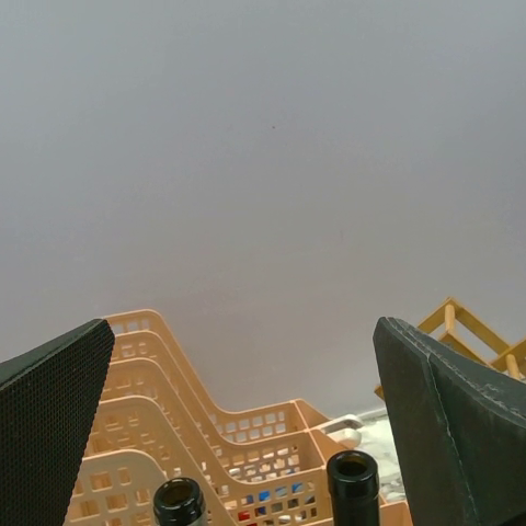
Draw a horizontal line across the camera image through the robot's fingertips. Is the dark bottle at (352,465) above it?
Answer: No.
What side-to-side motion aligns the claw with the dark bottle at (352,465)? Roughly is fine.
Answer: Right by 2 in.
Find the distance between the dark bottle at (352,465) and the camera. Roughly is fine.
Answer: 11 in.
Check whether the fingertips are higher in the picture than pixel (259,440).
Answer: Yes.
